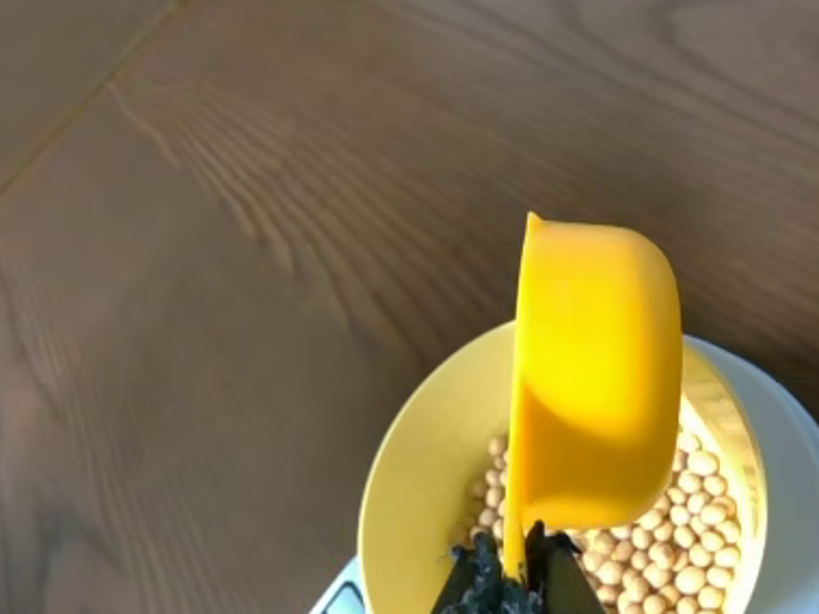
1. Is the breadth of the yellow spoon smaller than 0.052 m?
yes
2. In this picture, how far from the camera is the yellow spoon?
about 0.108 m
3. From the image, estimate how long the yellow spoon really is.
about 0.051 m
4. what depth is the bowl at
about 0.235 m
